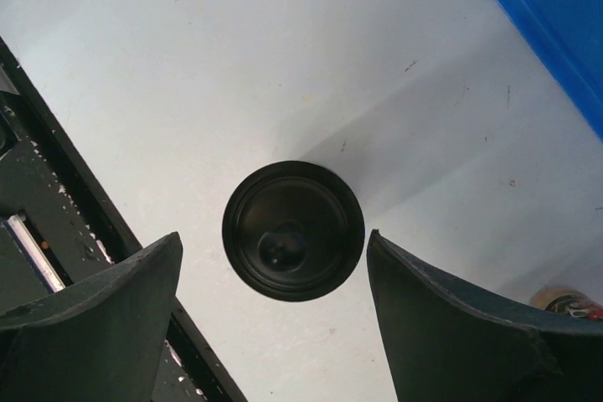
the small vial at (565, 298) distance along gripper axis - 1.3 cm
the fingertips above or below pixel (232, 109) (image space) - below
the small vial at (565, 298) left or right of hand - right
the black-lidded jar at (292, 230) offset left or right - right 0.8 cm
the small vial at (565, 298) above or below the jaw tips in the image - below
